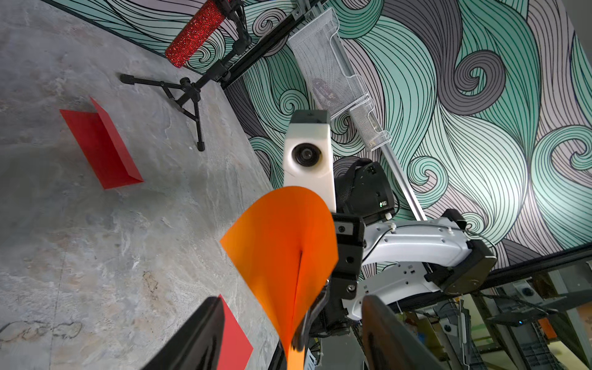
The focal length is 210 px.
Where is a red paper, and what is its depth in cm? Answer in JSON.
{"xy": [93, 129], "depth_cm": 31.7}
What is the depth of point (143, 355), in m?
0.252
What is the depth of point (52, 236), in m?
0.229
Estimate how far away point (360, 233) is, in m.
0.199
